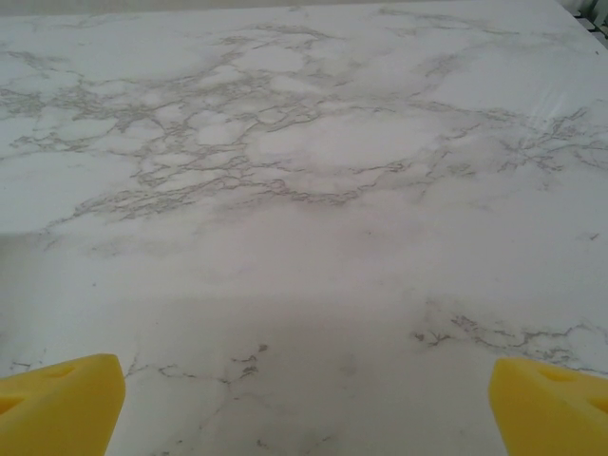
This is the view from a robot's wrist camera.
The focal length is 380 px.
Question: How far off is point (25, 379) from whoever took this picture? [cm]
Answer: About 7.6 cm.

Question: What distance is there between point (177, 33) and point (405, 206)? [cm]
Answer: About 27.3 cm.

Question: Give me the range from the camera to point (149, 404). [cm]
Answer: About 14.5 cm.

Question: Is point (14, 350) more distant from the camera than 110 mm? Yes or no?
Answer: Yes.

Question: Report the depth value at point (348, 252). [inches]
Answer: About 7.3 in.

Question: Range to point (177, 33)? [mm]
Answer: About 338 mm.

